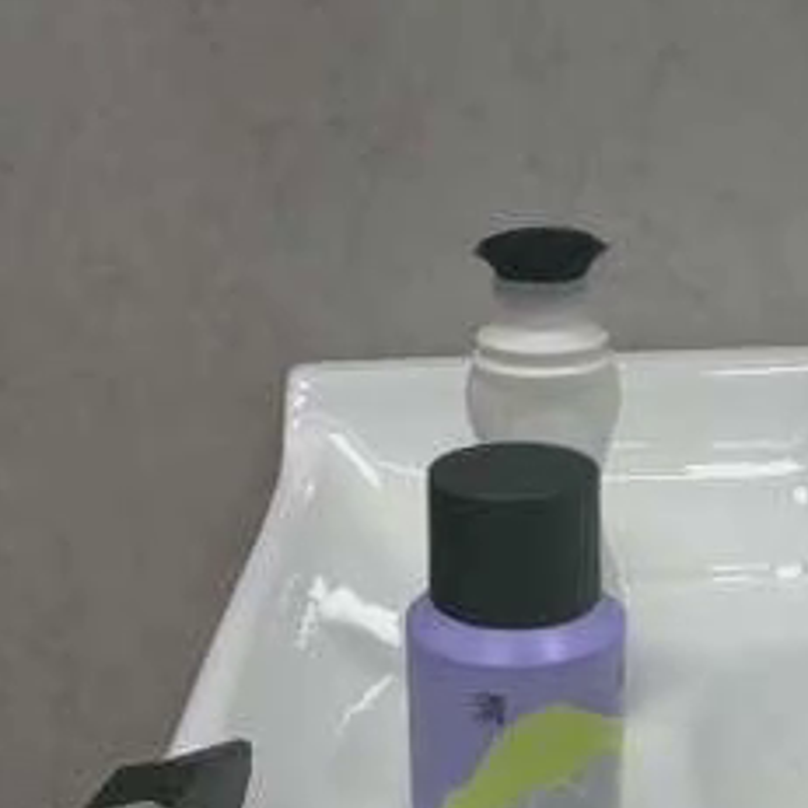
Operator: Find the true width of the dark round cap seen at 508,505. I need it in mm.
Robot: 34
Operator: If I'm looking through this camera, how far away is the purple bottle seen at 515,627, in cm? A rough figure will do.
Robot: 27
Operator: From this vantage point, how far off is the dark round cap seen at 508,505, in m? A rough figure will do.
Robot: 0.27
